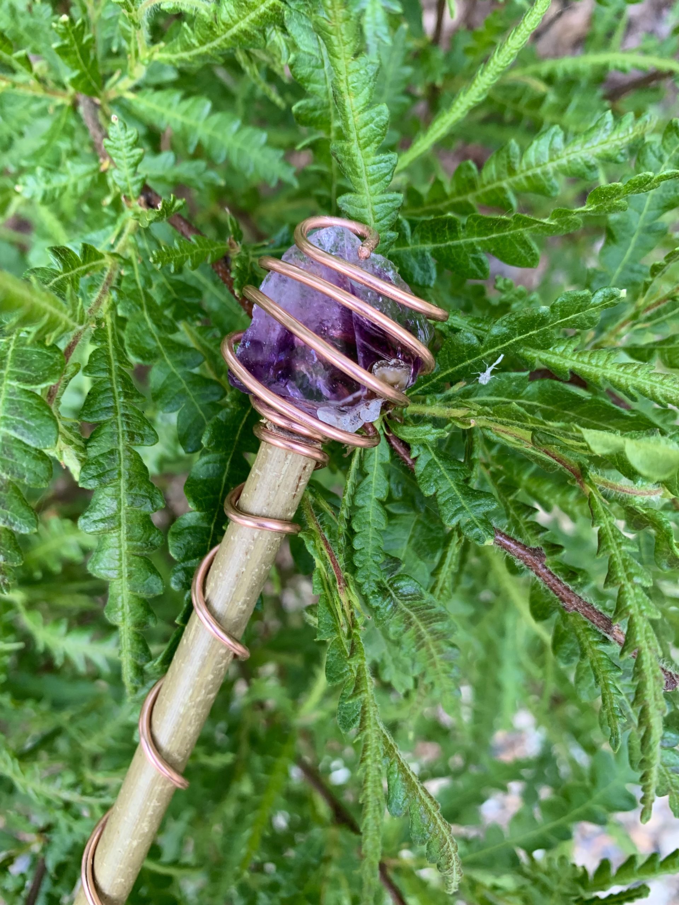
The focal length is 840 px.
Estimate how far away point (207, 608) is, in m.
0.176
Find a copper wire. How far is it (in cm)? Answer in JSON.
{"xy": [287, 433], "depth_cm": 16.3}
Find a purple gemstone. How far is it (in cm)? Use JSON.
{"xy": [338, 331], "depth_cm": 16.0}
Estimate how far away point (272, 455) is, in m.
0.167
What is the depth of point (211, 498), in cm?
19.1
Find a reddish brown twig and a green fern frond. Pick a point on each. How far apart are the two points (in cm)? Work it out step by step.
Reddish brown twig: at (154, 197), depth ~ 22.0 cm
Green fern frond: at (121, 497), depth ~ 17.4 cm
Gap across the image ~ 7.6 cm
Depth gap = 22.0 - 17.4 = 4.6 cm
Total distance = sqrt(gap across the image**2 + depth gap**2) = sqrt(7.6**2 + 4.6**2) = 8.9 cm
